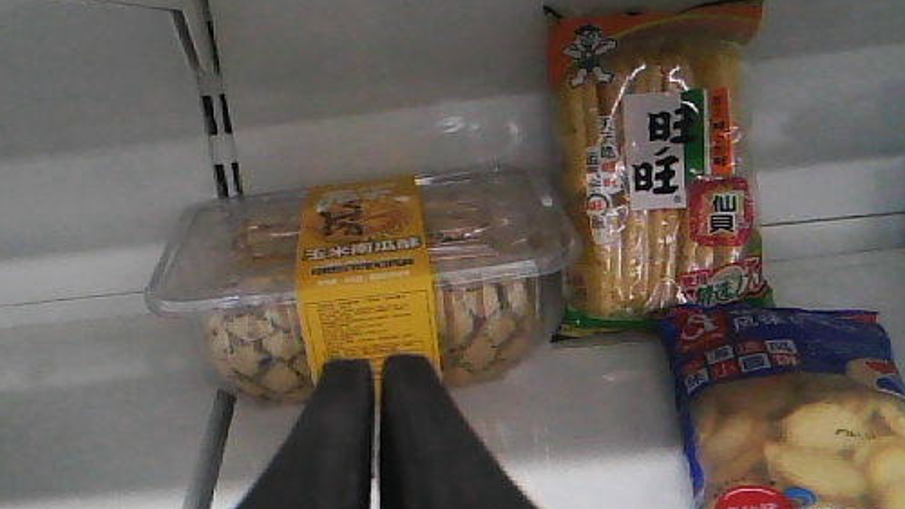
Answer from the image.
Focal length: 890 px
Ignoring left-right and up-down, how far ahead of the fingers along the gripper's pointing direction is the blue snack bag seen at (819, 468)?
A) 21.4 in
B) 8.5 in
C) 5.3 in
D) 13.5 in
Answer: B)
Is the blue snack bag seen at (819, 468) further left than the gripper is?
A) Yes
B) No
Answer: B)
